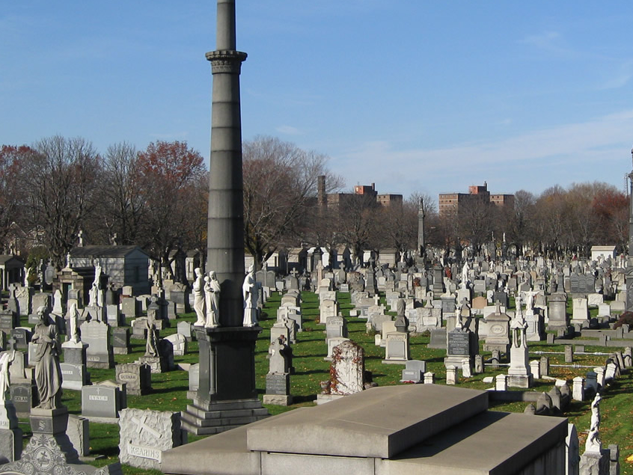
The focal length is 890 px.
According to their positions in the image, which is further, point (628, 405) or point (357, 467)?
point (628, 405)

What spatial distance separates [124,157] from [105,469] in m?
65.0

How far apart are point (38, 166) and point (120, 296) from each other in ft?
86.2

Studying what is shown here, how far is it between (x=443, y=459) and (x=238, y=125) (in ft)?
37.4

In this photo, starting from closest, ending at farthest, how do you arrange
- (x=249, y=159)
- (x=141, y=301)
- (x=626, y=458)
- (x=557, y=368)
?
(x=626, y=458)
(x=557, y=368)
(x=141, y=301)
(x=249, y=159)

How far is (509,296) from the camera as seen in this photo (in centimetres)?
4045

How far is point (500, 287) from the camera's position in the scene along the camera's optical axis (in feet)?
149

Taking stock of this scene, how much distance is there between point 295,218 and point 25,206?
1928 centimetres

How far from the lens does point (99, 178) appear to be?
68.0 metres

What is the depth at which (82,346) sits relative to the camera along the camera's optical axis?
72.7 feet

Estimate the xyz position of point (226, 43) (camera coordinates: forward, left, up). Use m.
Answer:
(15.48, 1.54, 3.34)

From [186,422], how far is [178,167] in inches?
2409

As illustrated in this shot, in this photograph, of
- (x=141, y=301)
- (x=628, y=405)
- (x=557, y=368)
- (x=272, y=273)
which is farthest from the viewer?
(x=272, y=273)

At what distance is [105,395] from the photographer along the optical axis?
18.3m

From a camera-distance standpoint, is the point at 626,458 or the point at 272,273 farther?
the point at 272,273

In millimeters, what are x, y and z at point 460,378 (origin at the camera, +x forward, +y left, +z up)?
(22340, -3633, -3539)

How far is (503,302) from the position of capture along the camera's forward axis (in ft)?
126

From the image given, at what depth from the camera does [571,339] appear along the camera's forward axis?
29.0 meters

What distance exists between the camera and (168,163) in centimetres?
7628

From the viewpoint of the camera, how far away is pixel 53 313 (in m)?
32.1

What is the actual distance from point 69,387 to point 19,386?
3.40 metres

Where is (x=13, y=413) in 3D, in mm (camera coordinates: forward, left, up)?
(14226, 4563, -2653)
